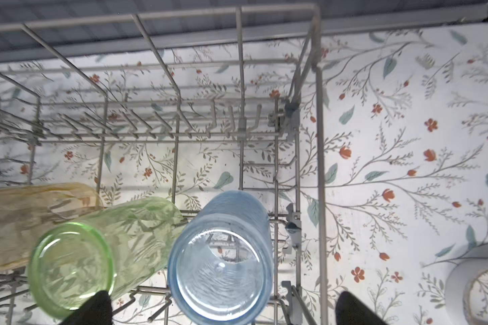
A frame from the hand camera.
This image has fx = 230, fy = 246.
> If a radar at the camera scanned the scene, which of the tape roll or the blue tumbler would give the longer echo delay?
the tape roll
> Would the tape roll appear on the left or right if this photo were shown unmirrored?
right
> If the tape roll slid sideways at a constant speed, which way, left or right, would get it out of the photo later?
left
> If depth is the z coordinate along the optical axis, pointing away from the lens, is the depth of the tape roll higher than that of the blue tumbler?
yes
